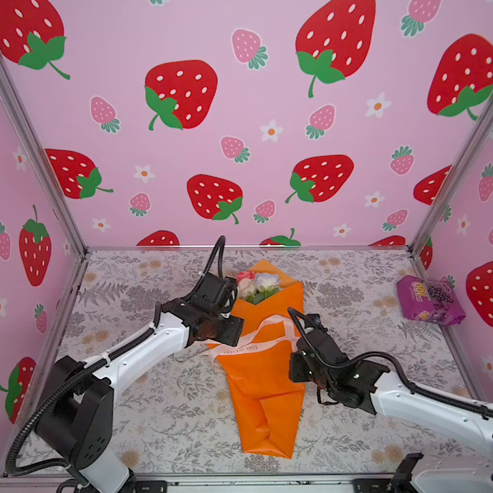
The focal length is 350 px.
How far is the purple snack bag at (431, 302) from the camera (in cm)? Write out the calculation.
Actual size ≈ 13.1 cm
Edge pixels: (430, 324), (432, 281)
Size in pixels = √((432 − 430)² + (324 − 281)²) = 43 px
Distance from the camera = focal length × actual size / size in pixels = 350 × 13.1 / 43 = 106.6 cm
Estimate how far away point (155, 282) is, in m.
1.150
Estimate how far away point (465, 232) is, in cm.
102.4
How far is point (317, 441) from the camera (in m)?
0.833
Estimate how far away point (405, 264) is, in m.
1.204
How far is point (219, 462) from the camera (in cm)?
80.6
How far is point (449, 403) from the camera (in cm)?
49.9
